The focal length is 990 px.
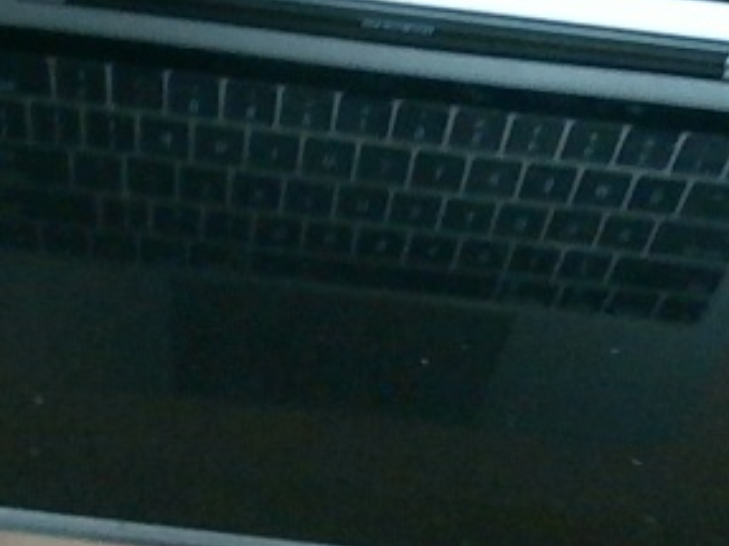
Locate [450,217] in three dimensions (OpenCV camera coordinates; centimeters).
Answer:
(1.8, -1.2, 21.1)

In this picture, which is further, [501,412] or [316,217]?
[316,217]

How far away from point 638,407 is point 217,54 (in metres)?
0.15

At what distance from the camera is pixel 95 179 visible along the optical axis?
0.659 feet

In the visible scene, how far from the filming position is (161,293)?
172mm

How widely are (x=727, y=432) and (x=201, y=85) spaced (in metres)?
0.14

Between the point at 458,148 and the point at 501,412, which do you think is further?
the point at 458,148

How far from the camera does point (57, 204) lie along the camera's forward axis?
0.19 m

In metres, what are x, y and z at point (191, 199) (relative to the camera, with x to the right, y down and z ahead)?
(-0.036, -0.015, 0.200)

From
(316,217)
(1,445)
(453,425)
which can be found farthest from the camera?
(316,217)

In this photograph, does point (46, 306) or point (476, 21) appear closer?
point (46, 306)

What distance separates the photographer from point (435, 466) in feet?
0.49

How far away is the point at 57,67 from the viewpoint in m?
0.24

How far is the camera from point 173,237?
188 millimetres

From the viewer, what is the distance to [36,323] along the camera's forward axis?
160 millimetres

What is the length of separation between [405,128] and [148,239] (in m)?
0.08

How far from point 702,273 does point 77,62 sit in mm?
156

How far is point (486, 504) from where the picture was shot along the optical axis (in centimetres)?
14.5

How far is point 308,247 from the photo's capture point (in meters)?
0.19

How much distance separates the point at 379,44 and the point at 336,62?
2.2 centimetres

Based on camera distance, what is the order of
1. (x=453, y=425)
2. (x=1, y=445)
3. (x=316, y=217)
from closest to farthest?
(x=1, y=445) < (x=453, y=425) < (x=316, y=217)

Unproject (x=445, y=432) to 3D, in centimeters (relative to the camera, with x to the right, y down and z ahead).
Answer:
(1.2, 2.4, 15.5)

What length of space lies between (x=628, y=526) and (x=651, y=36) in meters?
0.20
